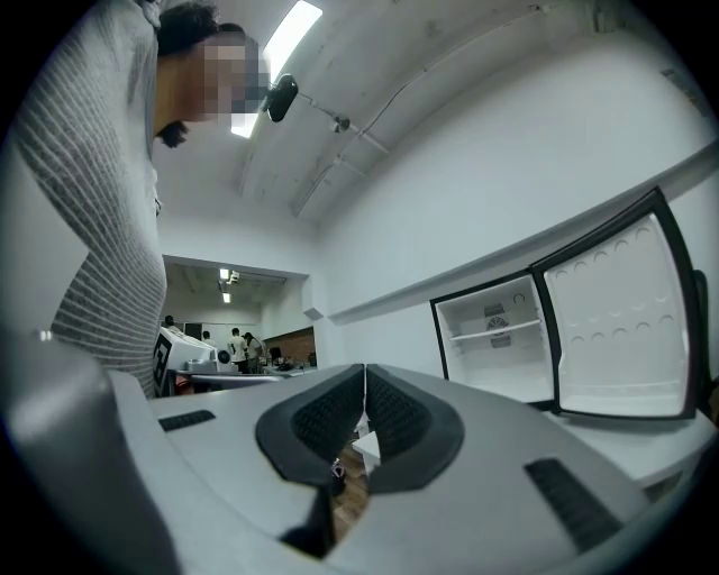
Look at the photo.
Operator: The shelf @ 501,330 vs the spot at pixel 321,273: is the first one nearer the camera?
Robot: Yep
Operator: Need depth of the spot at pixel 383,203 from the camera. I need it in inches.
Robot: Approx. 72.0 inches
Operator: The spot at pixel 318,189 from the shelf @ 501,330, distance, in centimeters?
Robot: Approx. 274.4 centimeters
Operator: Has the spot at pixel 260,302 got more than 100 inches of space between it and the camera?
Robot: Yep
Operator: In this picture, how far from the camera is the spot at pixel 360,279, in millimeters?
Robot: Approx. 2010 millimeters
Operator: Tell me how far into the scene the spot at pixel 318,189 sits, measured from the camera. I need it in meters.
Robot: Approx. 2.379 meters
